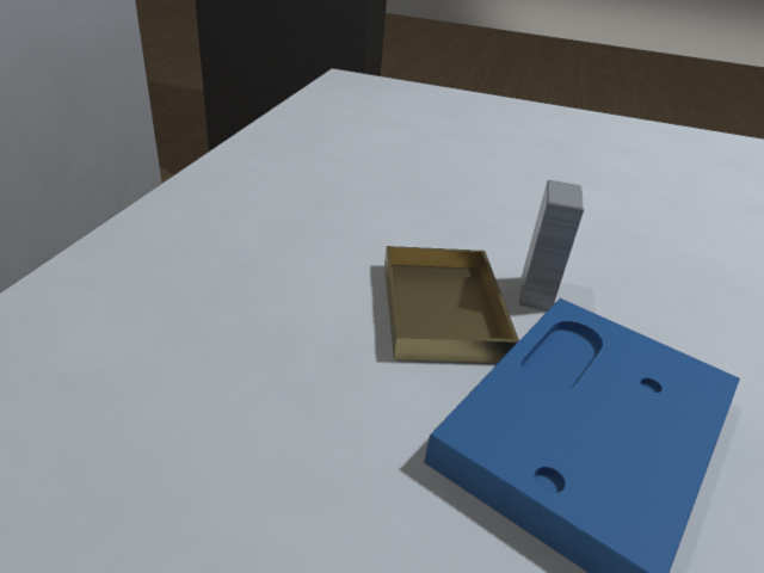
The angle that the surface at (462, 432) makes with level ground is 0 degrees.
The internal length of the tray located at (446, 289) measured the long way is 7.5 cm.
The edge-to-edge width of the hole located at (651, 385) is 0.9 cm.
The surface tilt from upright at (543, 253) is 0 degrees.
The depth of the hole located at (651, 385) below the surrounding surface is 0.3 cm.
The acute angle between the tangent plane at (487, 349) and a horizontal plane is 90 degrees.
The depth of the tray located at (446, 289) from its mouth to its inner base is 1.1 cm.
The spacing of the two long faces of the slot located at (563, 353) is 2.3 cm.
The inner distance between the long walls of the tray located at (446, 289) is 5.2 cm.
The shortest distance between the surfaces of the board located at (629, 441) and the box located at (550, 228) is 0.9 cm.
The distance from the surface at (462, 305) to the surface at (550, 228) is 5.9 cm.
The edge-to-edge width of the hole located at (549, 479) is 1.1 cm.
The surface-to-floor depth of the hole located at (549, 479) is 0.4 cm.
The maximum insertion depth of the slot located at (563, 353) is 0.5 cm.
